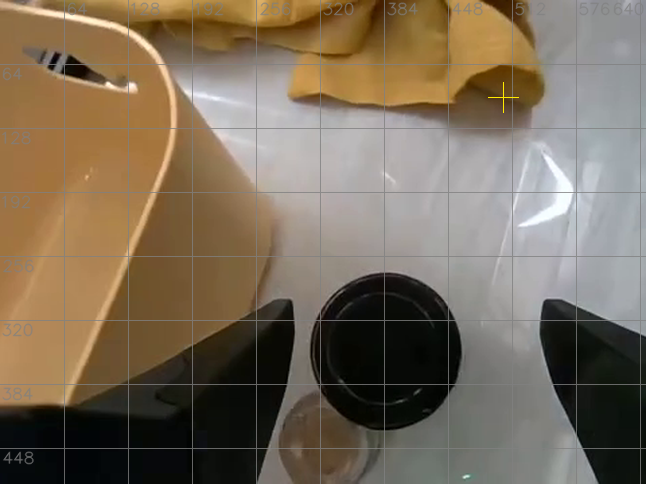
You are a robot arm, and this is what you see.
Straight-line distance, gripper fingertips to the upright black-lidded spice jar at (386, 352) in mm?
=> ~21mm.
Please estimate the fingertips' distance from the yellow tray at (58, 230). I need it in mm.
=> ~273mm.
